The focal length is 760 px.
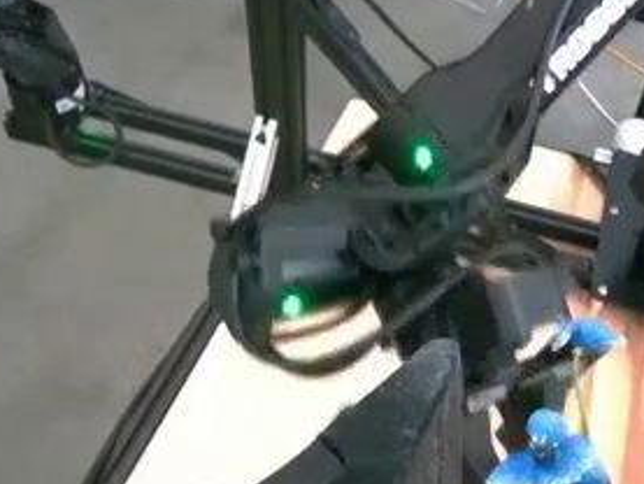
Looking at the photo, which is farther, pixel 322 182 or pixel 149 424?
pixel 149 424

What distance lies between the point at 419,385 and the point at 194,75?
7.308 feet

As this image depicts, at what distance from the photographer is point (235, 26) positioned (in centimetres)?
240.7

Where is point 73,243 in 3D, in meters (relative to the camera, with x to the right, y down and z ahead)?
(-0.528, 0.003, 1.822)

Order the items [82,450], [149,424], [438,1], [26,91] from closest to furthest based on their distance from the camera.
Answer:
[149,424] < [26,91] < [82,450] < [438,1]

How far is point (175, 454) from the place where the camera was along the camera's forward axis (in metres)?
0.58

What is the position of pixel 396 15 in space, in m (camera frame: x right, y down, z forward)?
(0.255, -0.760, 2.526)

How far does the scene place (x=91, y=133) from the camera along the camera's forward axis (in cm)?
79.1

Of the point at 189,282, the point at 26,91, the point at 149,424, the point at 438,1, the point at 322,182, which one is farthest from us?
the point at 438,1

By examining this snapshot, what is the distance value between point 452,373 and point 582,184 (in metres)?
0.71

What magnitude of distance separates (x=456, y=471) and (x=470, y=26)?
2544 millimetres

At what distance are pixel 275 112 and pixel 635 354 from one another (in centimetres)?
37.5

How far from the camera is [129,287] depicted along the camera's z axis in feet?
5.70

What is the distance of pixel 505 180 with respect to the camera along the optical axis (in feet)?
1.27

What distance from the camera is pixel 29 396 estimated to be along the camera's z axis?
5.135 feet

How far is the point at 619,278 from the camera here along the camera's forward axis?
654mm

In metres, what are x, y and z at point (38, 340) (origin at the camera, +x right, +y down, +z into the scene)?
(-0.543, 0.196, 1.654)

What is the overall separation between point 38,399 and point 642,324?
1.24m

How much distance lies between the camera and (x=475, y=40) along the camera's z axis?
2.43m

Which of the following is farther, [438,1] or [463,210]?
[438,1]

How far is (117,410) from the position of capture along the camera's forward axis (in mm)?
1537

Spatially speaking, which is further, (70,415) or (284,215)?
(70,415)
